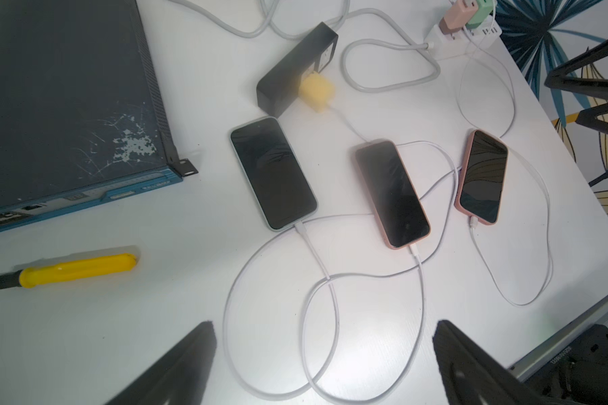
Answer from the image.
Q: How far is the small display @ <269, 162> from me, looking through this camera?
A: 54 cm
B: 31 cm
A: B
Q: how far forward must the claw go to be level with the yellow-handled screwdriver @ <55, 276>
A: 11 cm
B: 4 cm
C: 18 cm
D: 7 cm
A: A
Q: What's the approach-axis offset to the pink-cased black smartphone @ <478, 198> from the fingertips?
A: 14 cm
B: 27 cm
A: B
Q: What lateral offset separates the yellow-handled screwdriver @ <55, 276> from the gripper's fingertips?
A: 27 cm left
B: 27 cm right
A: A
